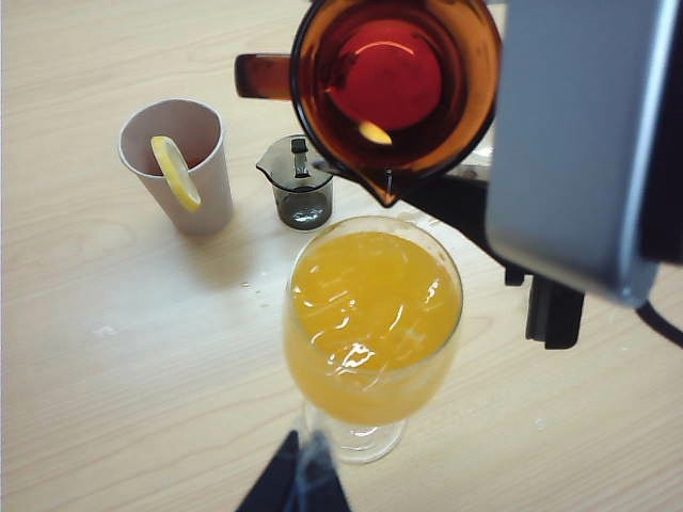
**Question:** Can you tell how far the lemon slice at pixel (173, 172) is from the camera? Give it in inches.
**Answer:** Somewhere near 12.0 inches.

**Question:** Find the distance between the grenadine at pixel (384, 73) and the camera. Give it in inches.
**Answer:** 6.1 inches or so.

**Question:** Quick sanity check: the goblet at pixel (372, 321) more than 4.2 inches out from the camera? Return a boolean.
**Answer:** True

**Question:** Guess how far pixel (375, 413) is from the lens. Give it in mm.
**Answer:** Depth: 180 millimeters.

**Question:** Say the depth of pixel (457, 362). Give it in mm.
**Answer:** It's roughly 368 millimeters from the lens.

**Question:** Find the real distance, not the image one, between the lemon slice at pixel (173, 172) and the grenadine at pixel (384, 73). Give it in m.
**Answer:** Around 0.193 meters.

